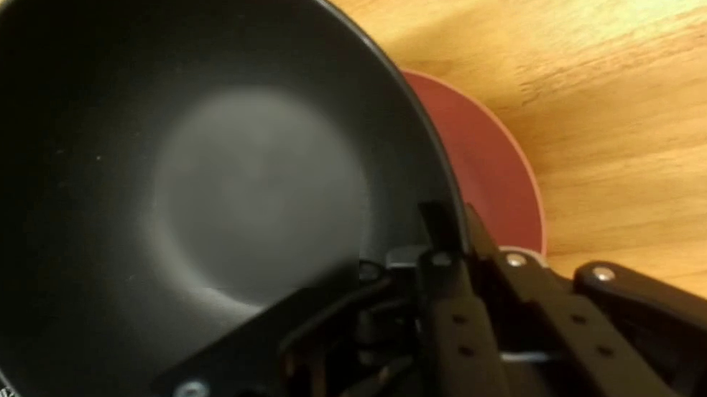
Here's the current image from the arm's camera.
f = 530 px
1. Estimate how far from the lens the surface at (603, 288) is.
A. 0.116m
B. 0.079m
A. 0.116m
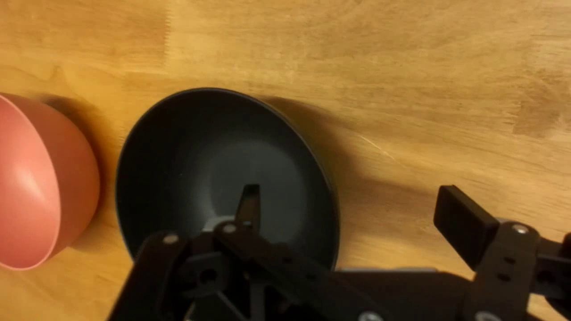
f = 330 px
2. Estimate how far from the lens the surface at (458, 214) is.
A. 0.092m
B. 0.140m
B. 0.140m
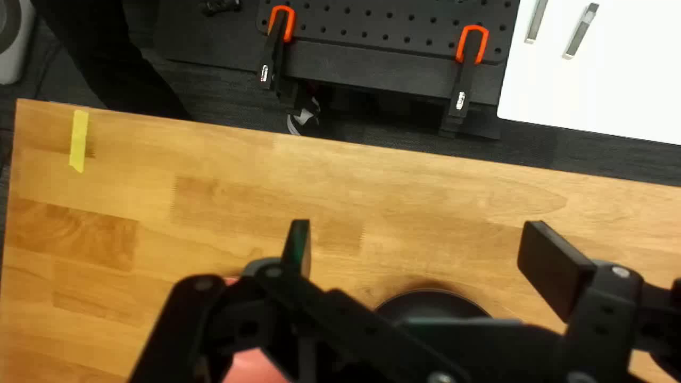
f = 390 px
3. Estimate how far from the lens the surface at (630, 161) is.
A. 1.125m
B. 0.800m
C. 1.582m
A. 1.125m
